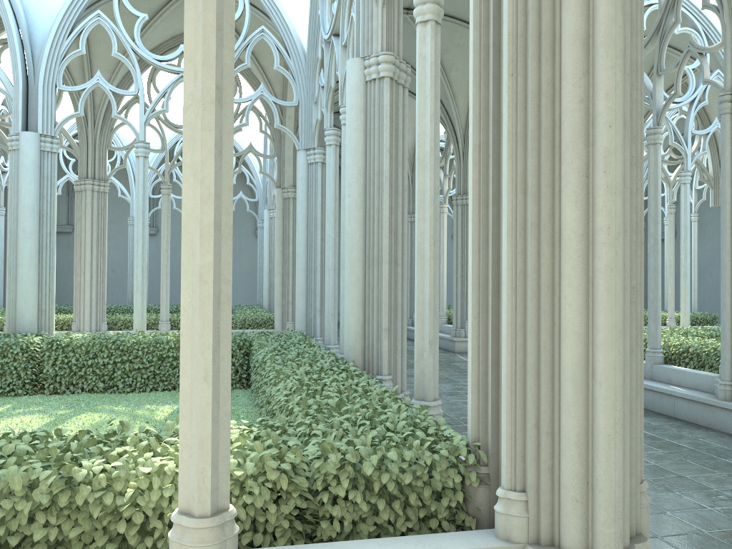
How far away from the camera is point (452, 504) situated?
10.3 ft

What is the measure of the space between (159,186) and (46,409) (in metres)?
20.0

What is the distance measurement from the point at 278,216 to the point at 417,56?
10788 millimetres

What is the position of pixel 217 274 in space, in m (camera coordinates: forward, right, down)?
(2.54, -0.59, 0.00)

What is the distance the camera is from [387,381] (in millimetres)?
6348

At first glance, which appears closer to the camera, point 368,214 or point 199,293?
point 199,293

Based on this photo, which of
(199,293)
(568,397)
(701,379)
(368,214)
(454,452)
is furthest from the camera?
(701,379)

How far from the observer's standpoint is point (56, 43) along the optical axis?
1016 centimetres

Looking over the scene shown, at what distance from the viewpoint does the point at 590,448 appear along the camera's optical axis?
2.70 meters

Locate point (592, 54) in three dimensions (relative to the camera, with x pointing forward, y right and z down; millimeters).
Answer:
(2726, 973, -945)

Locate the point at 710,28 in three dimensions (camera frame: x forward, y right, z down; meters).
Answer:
(12.89, 7.01, -4.99)

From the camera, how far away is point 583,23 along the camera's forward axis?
2729mm

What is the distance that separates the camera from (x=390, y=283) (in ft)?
21.2

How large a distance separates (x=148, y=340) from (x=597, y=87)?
8240 mm

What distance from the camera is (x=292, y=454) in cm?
311

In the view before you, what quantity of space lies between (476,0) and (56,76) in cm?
906

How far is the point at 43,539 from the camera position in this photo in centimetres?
280

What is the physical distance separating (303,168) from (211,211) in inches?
343

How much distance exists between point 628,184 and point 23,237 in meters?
9.61

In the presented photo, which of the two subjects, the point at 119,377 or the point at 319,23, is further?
the point at 319,23

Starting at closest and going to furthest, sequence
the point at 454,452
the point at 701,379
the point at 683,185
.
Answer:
the point at 454,452 < the point at 701,379 < the point at 683,185

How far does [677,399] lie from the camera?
830cm

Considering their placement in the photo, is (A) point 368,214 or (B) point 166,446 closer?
(B) point 166,446
